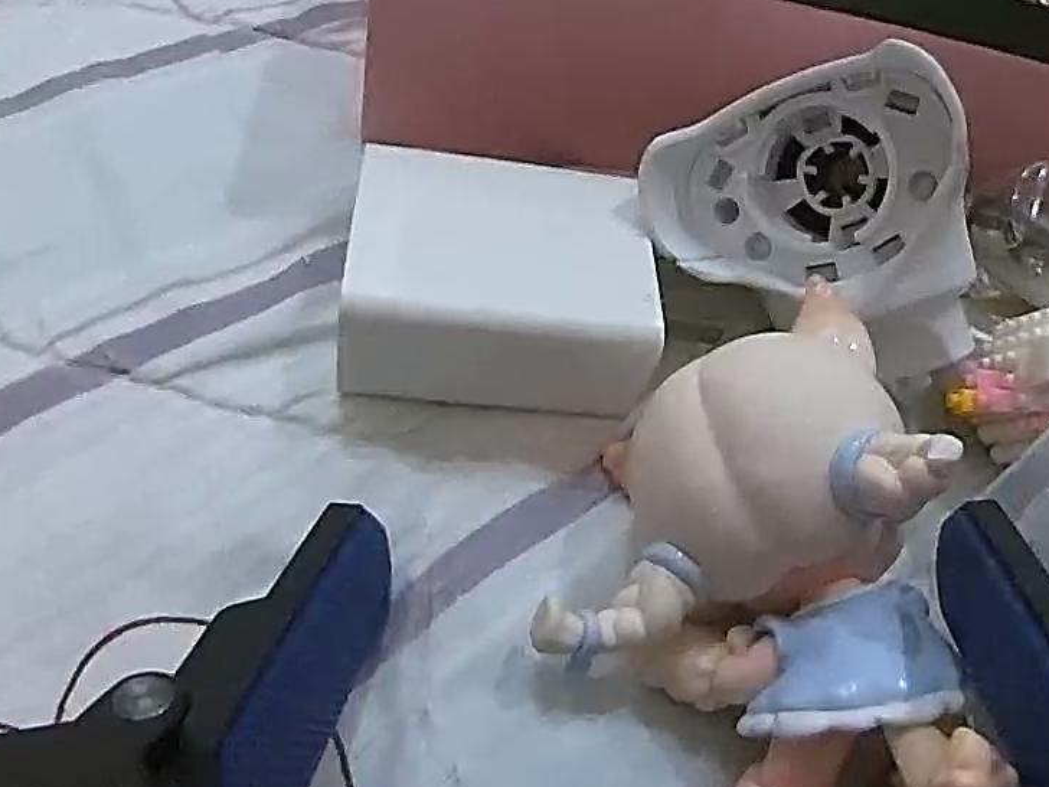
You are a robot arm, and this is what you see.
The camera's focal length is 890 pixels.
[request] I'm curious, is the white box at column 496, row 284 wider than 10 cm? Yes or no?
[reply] No.
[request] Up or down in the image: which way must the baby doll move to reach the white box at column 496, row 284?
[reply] Up.
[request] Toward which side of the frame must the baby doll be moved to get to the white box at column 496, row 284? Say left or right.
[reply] Left.
